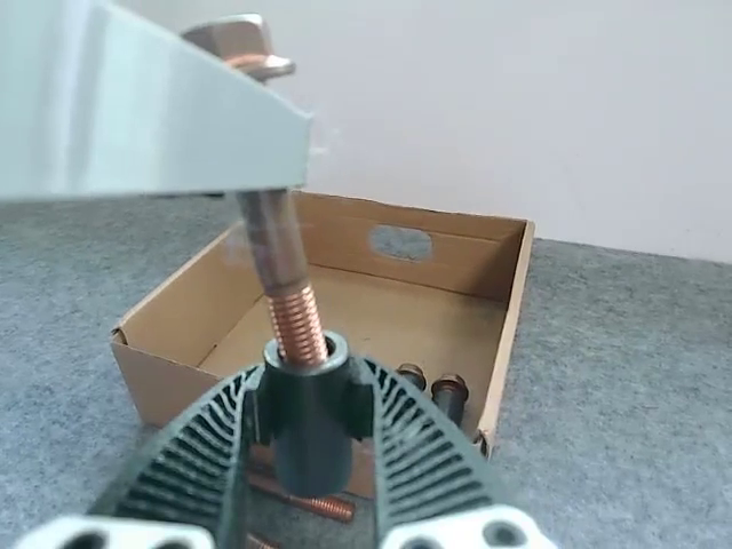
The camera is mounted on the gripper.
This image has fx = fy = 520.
The dark sleeve at column 305, row 430 sits 12.2 centimeters from the camera.
Of the spot at column 669, row 525 and the spot at column 239, row 464, the one sitting further away is the spot at column 669, row 525.
The vector from the dark sleeve at column 305, row 430 to the spot at column 718, row 447 has a length of 24.5 centimeters.
